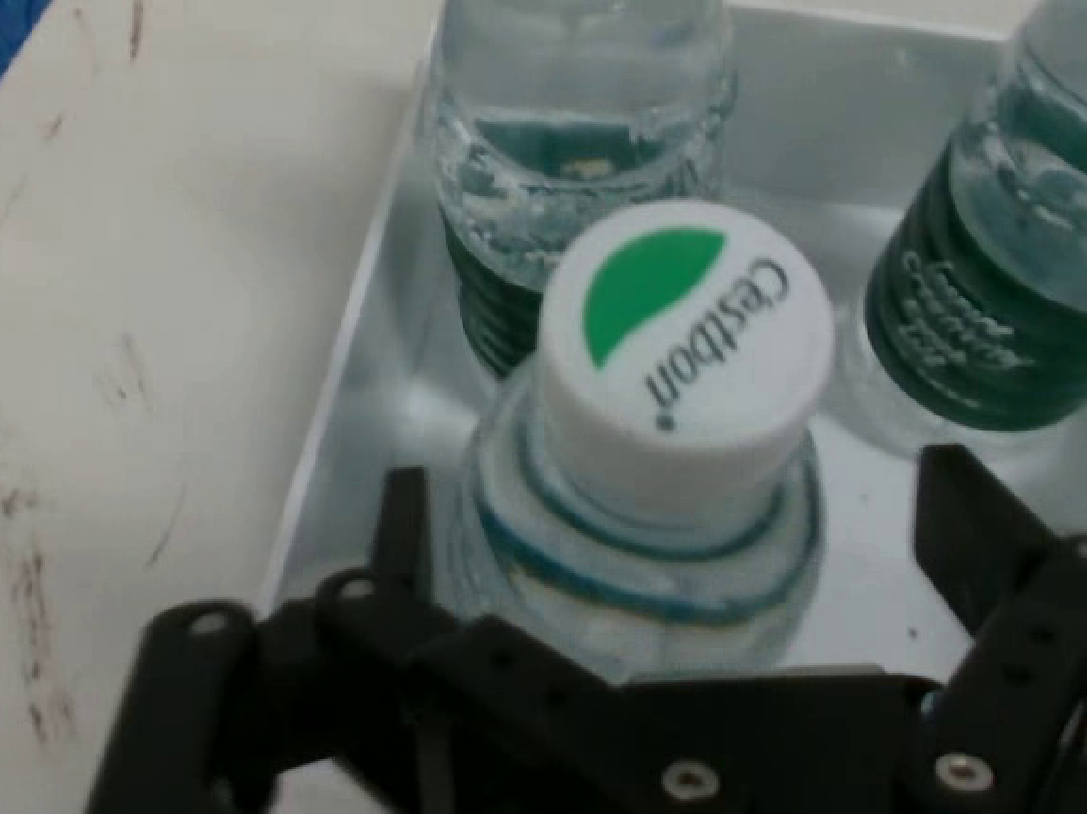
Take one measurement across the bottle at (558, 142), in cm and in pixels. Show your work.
True span ~ 5.4 cm
Endpoints: (434, 142), (722, 142)
Apparent span = 722 - 434 = 288 px
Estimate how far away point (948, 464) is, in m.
0.17
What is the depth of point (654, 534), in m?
0.14
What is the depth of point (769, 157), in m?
0.32
